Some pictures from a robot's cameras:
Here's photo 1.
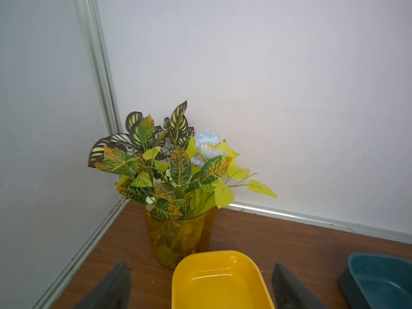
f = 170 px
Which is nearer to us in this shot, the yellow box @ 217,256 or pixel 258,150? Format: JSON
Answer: {"value": "yellow box @ 217,256"}
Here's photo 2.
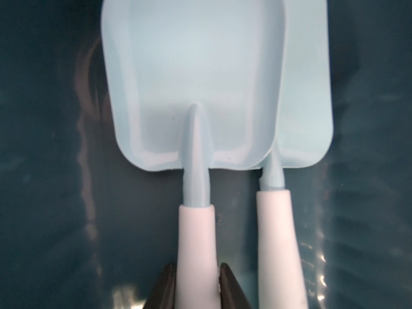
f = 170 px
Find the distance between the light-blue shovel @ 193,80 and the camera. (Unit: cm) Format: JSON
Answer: {"value_cm": 8.3}
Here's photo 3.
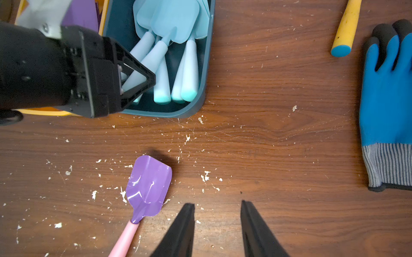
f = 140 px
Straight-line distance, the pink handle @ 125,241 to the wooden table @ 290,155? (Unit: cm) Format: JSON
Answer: {"value_cm": 29.2}
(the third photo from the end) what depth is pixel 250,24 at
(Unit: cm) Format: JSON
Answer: {"value_cm": 35.4}
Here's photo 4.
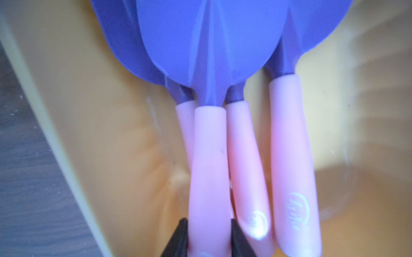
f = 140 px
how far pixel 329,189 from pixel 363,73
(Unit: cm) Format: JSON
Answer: {"value_cm": 8.0}
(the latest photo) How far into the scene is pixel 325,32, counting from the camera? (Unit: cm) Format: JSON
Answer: {"value_cm": 8.3}
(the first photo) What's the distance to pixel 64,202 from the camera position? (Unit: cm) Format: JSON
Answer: {"value_cm": 36.4}
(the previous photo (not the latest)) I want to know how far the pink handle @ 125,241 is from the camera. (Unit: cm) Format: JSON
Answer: {"value_cm": 22.7}
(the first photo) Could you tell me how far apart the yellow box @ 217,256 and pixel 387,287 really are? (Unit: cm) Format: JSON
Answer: {"value_cm": 35.9}
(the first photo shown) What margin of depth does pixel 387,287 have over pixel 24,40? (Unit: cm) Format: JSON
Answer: {"value_cm": 10.3}
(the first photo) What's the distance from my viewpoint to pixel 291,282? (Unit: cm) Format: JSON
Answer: {"value_cm": 7.4}
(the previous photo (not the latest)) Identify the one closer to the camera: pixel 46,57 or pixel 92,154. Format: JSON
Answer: {"value": "pixel 46,57"}
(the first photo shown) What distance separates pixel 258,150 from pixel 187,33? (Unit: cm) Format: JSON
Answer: {"value_cm": 31.6}
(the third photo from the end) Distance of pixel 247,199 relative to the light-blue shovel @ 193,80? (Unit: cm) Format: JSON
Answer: {"value_cm": 7.0}
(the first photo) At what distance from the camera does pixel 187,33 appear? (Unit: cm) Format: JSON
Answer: {"value_cm": 37.7}
